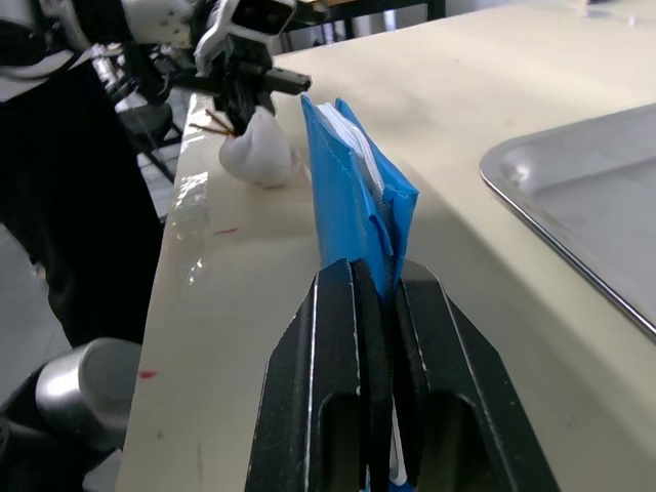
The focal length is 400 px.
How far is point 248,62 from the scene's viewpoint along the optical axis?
31.0 centimetres

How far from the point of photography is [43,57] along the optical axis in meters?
0.328

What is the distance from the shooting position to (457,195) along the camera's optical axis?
10.26 inches

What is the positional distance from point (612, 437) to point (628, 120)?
0.220 meters

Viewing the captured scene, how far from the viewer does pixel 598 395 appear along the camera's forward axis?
0.145m

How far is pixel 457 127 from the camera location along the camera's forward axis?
13.57 inches

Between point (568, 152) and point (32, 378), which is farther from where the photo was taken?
point (32, 378)

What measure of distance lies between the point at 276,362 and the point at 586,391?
0.451ft

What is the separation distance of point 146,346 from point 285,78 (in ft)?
0.786

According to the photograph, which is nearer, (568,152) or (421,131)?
(568,152)

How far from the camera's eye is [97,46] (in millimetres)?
356

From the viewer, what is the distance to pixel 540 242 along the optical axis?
8.40 inches

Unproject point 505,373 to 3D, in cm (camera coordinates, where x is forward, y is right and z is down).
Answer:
(6.2, 2.7, 2.0)

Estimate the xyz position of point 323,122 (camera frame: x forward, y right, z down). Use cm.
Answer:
(14.7, -0.2, -4.4)

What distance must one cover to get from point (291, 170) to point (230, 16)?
0.126 m

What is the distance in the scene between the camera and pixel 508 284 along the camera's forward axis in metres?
0.193

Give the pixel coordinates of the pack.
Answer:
(358,205)

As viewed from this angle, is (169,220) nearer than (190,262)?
No
